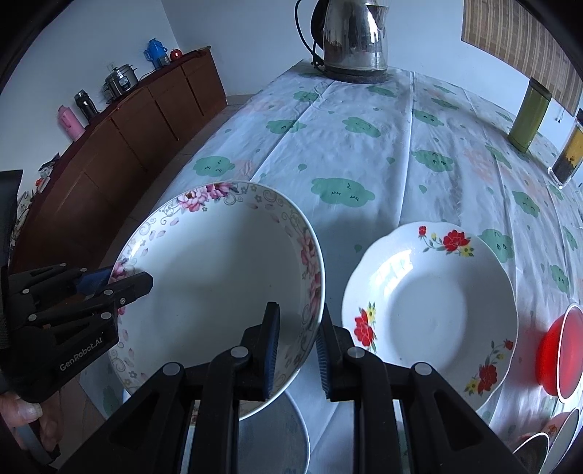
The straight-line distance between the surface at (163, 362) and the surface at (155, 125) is 195.9 centimetres.
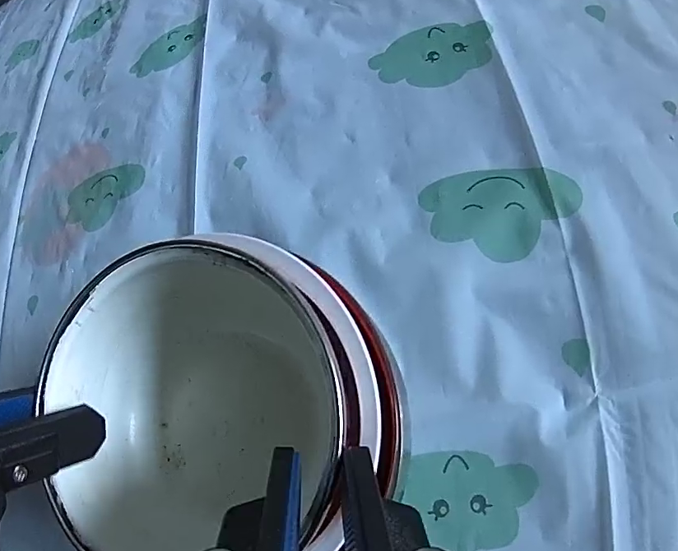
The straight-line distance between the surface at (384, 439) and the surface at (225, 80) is 24.2 centimetres.
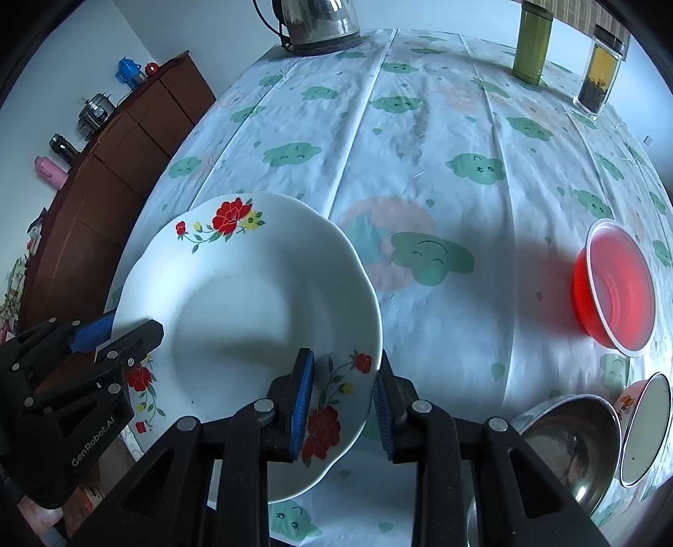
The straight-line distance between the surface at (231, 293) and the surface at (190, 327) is 3.8 centimetres.
